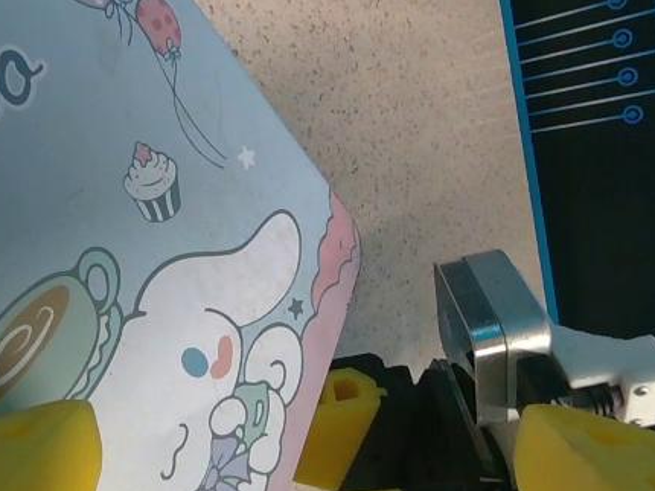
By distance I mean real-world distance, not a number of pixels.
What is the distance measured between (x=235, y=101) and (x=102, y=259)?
5.7cm

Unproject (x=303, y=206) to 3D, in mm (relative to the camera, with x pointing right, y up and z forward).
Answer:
(-7, 11, 166)

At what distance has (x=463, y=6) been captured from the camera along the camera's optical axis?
48.4 centimetres

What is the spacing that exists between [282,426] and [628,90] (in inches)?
22.26

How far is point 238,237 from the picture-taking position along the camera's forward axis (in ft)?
0.473

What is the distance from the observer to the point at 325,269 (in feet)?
0.558

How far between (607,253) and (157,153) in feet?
1.977

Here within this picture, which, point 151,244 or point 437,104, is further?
point 437,104

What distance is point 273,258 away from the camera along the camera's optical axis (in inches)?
6.06

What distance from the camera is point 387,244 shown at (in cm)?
35.2

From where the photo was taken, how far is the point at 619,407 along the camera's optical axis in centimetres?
16.8

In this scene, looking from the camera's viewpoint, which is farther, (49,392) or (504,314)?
(504,314)

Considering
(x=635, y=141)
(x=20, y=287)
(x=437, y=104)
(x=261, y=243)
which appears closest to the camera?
(x=20, y=287)

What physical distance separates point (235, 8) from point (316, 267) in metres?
0.146

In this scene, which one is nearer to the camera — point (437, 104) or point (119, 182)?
point (119, 182)

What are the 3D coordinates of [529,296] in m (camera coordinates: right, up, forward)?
(0.058, -0.015, 0.176)

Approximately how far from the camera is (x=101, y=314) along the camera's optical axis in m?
0.111

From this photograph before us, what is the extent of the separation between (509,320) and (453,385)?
0.061 meters

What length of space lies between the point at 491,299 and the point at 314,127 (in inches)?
6.00

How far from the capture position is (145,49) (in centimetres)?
12.6

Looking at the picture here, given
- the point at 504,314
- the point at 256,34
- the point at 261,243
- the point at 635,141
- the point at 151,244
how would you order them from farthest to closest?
the point at 635,141
the point at 256,34
the point at 504,314
the point at 261,243
the point at 151,244

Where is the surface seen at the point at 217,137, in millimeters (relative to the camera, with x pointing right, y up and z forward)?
(-27, 26, 141)

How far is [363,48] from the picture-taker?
34.4 centimetres
